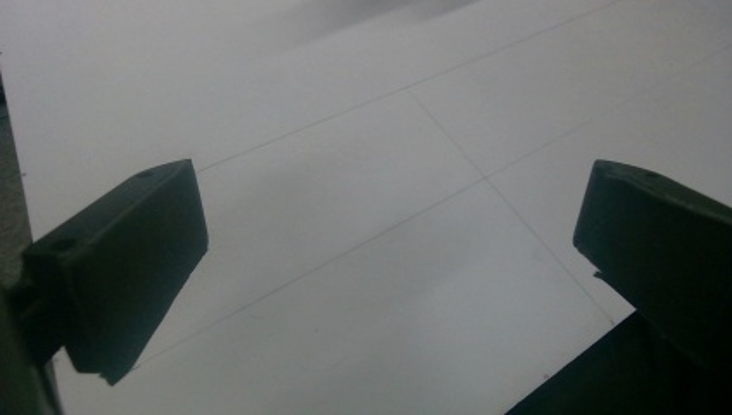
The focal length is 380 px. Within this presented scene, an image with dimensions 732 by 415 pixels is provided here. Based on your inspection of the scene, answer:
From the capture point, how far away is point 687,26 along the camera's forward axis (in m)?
0.331

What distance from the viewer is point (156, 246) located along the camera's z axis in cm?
7.0

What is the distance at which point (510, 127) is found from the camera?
265mm

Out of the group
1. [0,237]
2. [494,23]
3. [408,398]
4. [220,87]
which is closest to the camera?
[408,398]

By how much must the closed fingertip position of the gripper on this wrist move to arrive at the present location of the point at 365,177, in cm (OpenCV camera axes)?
(-0.5, -1.5, 13.1)

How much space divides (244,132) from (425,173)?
124 mm

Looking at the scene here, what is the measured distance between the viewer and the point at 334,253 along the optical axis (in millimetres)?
212

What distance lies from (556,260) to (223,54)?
276 millimetres

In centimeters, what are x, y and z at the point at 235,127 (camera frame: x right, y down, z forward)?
(-8.9, -5.5, 25.4)

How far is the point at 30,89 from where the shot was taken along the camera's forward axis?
0.260 m

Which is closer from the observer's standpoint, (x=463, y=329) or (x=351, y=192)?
(x=463, y=329)

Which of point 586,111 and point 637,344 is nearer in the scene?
point 637,344

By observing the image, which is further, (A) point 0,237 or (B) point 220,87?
(B) point 220,87

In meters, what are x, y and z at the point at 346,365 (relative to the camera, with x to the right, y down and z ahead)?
(-0.010, 0.077, 0.182)

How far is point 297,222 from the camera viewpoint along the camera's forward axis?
22.0 cm

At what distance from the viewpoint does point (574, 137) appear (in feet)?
0.863

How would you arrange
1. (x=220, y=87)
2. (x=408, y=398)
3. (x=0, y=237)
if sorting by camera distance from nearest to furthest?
1. (x=408, y=398)
2. (x=0, y=237)
3. (x=220, y=87)

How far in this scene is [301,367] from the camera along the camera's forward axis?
0.594ft

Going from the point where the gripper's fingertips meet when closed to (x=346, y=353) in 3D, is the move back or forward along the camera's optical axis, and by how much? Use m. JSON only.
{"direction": "forward", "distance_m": 0.077}

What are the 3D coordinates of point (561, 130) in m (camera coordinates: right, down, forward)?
(0.140, -0.055, 0.266)

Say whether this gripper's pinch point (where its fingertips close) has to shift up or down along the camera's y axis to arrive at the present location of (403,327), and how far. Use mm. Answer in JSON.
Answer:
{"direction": "down", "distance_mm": 66}

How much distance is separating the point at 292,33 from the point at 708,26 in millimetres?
367

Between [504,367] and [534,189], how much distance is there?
0.113 meters

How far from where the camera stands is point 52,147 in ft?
0.777

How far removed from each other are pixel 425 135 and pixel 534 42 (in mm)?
145

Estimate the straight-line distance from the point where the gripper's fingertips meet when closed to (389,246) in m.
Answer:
0.111

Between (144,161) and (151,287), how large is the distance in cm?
20.0
